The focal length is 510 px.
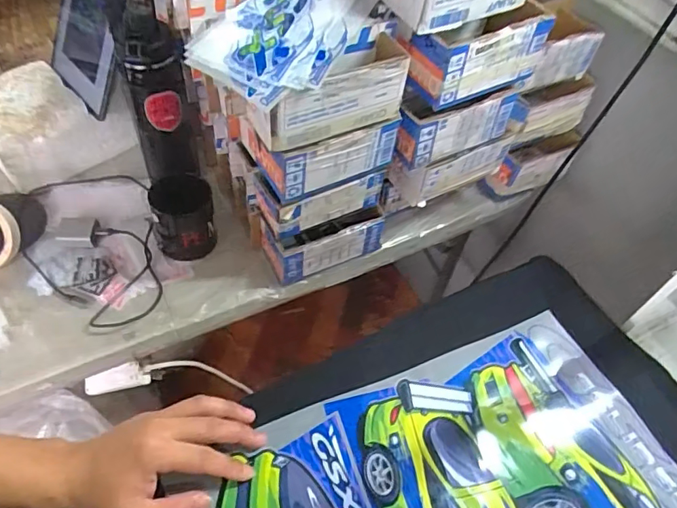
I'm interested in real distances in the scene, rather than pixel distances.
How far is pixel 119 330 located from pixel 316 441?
0.331 metres

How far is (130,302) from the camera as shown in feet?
2.230

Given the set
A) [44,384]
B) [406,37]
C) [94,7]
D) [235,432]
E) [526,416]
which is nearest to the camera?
[235,432]

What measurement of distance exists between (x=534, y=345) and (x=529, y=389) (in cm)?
5.2

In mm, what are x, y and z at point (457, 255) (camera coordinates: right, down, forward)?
(265, 4, 1141)

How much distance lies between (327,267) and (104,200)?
1.185 feet

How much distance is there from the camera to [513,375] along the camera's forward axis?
514 millimetres

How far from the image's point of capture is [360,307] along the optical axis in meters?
1.519

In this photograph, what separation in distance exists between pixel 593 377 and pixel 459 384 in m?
0.140

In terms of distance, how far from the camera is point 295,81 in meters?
0.460

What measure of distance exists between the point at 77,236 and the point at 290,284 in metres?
0.308

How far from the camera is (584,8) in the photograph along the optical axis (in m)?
0.718

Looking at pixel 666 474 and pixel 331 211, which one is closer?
pixel 666 474

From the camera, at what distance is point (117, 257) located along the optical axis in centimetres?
72.5

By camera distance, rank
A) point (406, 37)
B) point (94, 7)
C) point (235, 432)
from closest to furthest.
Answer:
point (235, 432)
point (406, 37)
point (94, 7)

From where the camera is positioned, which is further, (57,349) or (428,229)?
(428,229)

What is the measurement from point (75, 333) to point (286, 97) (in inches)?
16.57

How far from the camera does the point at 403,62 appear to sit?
503 millimetres

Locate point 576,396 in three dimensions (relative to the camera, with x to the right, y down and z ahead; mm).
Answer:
(234, 140, 504)

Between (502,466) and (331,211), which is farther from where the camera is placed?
(331,211)

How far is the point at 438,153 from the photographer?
644 millimetres

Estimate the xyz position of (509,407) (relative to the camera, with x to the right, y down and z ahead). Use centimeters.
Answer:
(16.5, 14.8, 49.5)

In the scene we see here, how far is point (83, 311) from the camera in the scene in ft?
2.208
